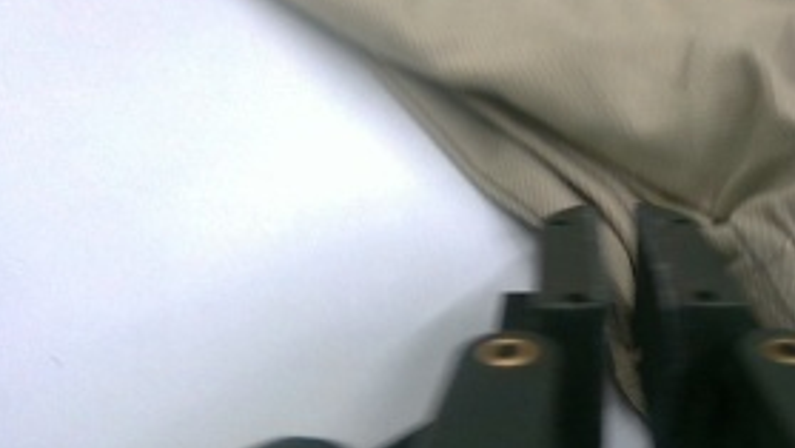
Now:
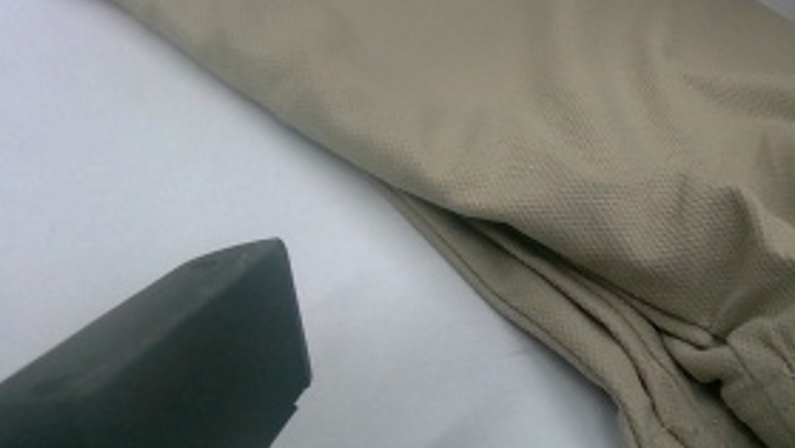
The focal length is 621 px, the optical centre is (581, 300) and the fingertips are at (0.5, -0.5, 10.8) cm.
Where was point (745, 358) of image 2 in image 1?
[746, 235]
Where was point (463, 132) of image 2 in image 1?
out of view
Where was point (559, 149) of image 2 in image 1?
[557, 14]
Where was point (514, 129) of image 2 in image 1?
out of view
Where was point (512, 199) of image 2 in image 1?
[500, 62]
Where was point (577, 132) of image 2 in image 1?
[578, 0]
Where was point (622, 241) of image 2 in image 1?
[617, 106]
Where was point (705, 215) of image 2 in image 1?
[711, 79]
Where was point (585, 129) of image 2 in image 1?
out of view
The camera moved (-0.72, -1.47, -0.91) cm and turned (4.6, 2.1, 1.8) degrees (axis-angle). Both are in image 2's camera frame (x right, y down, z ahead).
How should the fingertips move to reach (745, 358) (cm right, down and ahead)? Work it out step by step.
Match in image 1: (746, 235)
Lens distortion: small
With the camera's turn undone = (746, 235) rotated by (-4.6, -2.1, -1.8) degrees = (720, 281)
Parallax in y = 281 - 358 = -77 px
Pixels from centre = 281 - 300 = -19 px
Depth = (focal length × move down - pixels from centre × move ahead) / parallax = (621 × (-1.47) - (-19) × (-0.91)) / (-77) = (-912.87 - 17.29) / (-77) = -930.16 / (-77) = 12.1 cm
Right of the camera = (x - centre x) × depth / focal length = (745 - 581) × 12.1 / 621 = 3.2 cm
Down from the camera = (y - centre y) × depth / focal length = (358 - 300) × 12.1 / 621 = 1.1 cm
Offset = (right, down, depth) - fingertips = (3.2, 1.1, 12.1) - (0.5, -0.5, 10.8) = (2.7, 1.6, 1.3) cm
Would the fingertips close on that exact spot? no
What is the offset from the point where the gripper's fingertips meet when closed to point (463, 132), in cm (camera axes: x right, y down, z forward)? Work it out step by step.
Match in image 1: out of view, so can't triangulate
Depth ≈ 15.4 cm
Right of the camera = (x - centre x) × depth / focal length = (463 - 581) × 15.4 / 621 = -2.9 cm
Down from the camera = (y - centre y) × depth / focal length = (132 - 300) × 15.4 / 621 = -4.2 cm
Offset = (right, down, depth) - fingertips = (-2.9, -4.2, 15.4) - (0.5, -0.5, 10.8) = (-3.4, -3.7, 4.6) cm
Would the fingertips close on that exact spot? no
